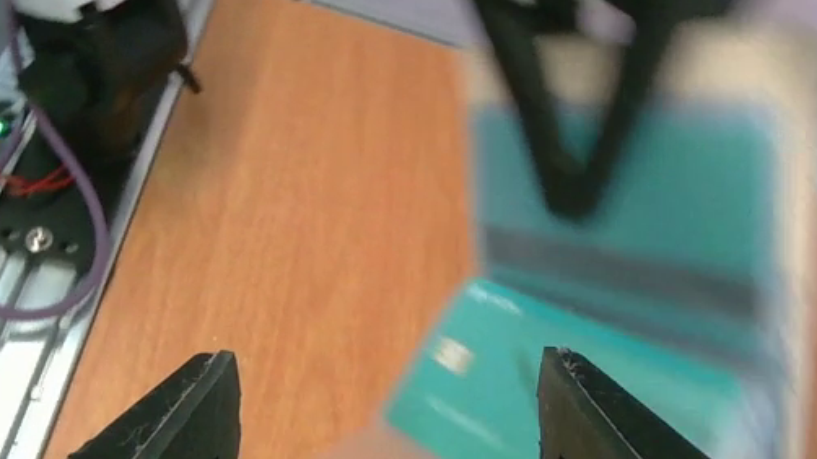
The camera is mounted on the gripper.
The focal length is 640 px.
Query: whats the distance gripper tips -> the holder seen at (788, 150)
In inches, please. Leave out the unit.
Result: 4.3
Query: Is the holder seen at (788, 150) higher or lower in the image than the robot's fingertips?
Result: higher
